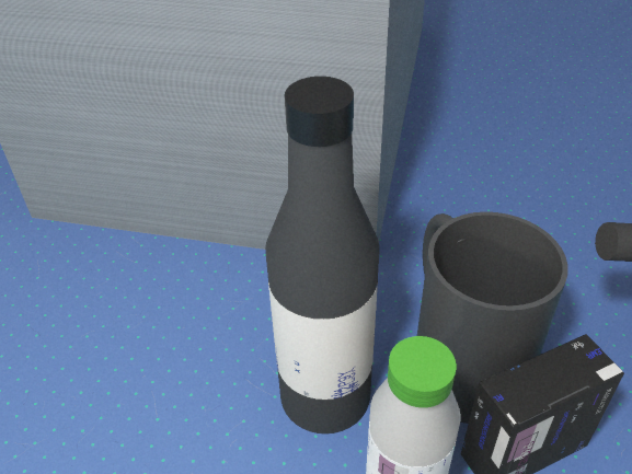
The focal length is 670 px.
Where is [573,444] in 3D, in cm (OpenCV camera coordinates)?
(15.4, 12.4, 40.3)

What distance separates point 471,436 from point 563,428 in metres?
0.051

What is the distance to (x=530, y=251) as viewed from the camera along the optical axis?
0.406m

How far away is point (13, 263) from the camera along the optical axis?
0.541 m

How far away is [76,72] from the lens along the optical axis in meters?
0.461

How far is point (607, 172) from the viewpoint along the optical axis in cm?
60.8

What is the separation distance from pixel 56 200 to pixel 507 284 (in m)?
0.368

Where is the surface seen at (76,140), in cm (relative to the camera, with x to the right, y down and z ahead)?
(-18.2, -7.3, 50.6)

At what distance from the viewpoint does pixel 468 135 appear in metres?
0.653

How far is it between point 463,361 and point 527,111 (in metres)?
0.377

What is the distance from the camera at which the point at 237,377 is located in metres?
0.459

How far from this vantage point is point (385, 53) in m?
0.403

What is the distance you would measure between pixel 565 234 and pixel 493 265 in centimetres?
15.2

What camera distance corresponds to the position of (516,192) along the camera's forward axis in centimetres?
59.1

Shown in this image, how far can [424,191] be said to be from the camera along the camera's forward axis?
595 mm

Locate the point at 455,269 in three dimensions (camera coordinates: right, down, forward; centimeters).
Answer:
(9.0, 2.1, 43.3)
